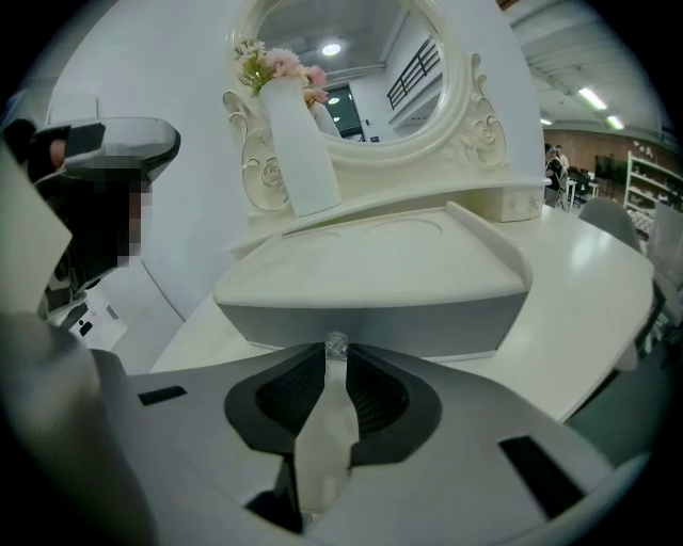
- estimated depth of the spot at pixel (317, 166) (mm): 230
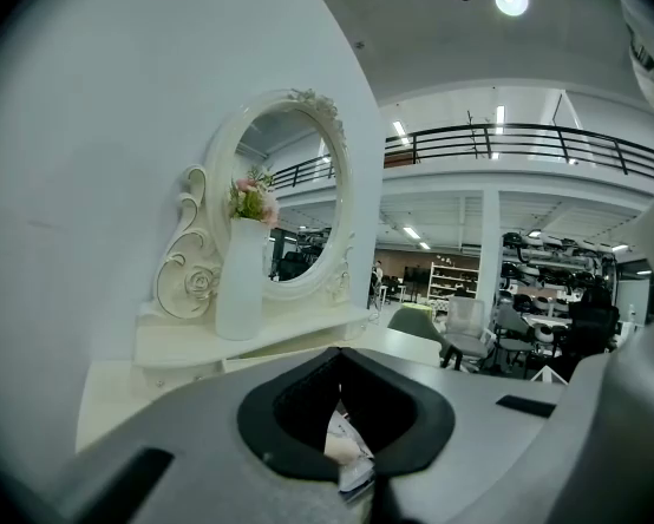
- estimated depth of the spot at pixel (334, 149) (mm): 601
